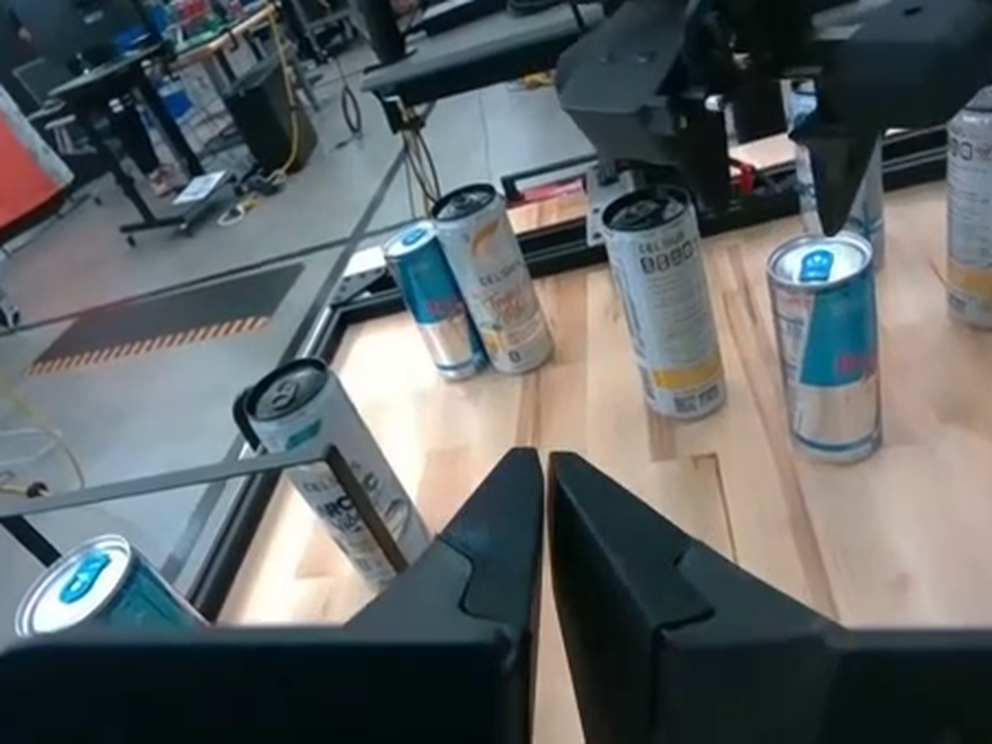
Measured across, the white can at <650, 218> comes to 2.0 inches.
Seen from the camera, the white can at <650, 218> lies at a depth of 16.7 inches.
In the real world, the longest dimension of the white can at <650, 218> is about 6.3 inches.
